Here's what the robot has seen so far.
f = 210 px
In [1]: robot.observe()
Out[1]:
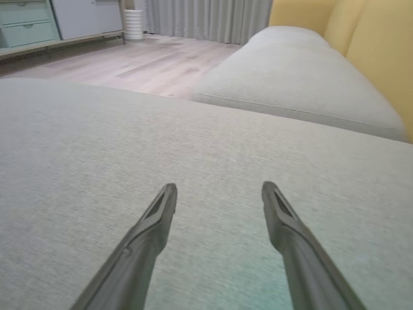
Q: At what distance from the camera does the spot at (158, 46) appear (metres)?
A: 2.894 m.
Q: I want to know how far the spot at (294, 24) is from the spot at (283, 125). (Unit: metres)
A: 2.544 m.
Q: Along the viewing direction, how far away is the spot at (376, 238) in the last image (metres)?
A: 0.154 m.
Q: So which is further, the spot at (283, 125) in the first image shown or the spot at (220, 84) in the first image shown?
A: The spot at (220, 84) in the first image shown.
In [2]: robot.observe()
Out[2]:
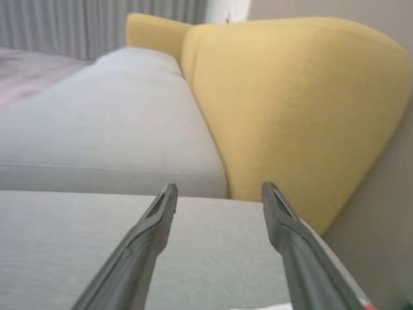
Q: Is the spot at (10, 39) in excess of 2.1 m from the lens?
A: Yes.
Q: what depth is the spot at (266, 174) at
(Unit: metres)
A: 0.456 m.
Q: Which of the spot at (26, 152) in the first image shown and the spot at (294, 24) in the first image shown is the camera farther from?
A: The spot at (294, 24) in the first image shown.
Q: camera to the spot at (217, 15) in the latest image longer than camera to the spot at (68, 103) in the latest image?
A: Yes.
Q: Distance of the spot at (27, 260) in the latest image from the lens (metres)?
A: 0.196 m.
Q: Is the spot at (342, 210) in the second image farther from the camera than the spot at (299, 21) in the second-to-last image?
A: No.
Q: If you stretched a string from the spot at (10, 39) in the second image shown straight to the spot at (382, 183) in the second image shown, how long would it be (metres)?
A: 4.161 m.
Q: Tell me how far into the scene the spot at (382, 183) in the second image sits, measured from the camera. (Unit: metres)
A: 0.468 m.
